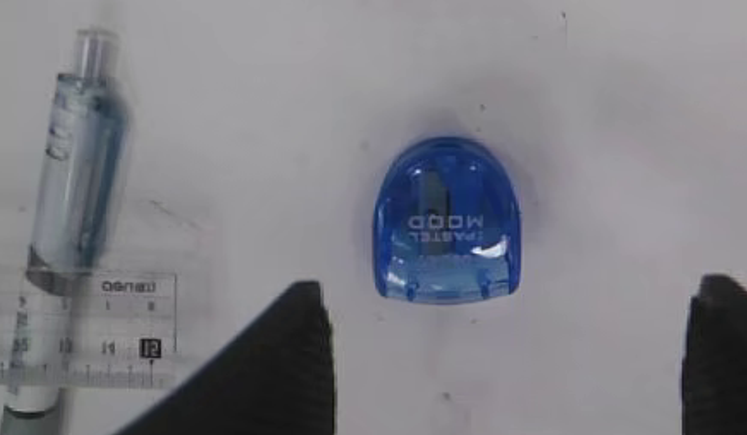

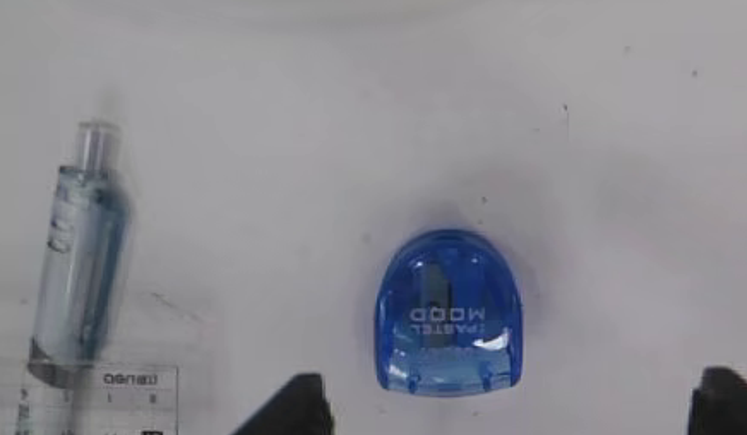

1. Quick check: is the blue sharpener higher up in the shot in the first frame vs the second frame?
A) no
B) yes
B
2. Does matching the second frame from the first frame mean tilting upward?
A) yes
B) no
A
